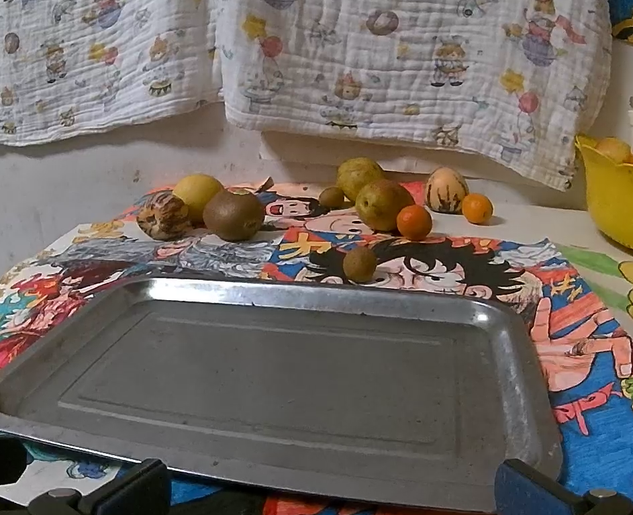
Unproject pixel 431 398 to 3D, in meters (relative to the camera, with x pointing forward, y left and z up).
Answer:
(0.254, -0.062, -0.074)

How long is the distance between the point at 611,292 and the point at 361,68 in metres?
0.372

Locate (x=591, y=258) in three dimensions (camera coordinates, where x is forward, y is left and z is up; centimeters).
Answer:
(44.2, -26.9, 0.7)

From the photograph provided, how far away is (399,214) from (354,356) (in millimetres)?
220

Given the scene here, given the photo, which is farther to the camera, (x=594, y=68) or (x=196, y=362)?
(x=594, y=68)

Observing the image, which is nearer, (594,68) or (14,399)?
(14,399)

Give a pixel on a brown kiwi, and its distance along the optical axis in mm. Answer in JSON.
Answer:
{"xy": [232, 215], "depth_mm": 483}

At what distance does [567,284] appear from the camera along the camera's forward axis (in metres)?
0.349

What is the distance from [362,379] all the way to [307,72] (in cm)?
41.0

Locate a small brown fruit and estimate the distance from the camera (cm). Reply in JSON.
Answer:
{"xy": [359, 264], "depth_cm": 39.3}

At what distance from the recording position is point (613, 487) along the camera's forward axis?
15.8 centimetres

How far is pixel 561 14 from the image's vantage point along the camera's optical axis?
1.554ft

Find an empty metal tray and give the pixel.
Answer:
(259, 456)

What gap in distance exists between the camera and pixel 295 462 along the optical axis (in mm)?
214

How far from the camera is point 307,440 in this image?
23.0 centimetres

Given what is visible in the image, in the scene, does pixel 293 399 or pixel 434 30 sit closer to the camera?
pixel 293 399

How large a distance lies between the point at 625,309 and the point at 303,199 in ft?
1.321

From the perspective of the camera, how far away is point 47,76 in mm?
653

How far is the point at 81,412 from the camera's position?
24.8 centimetres

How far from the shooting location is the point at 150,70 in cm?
60.5
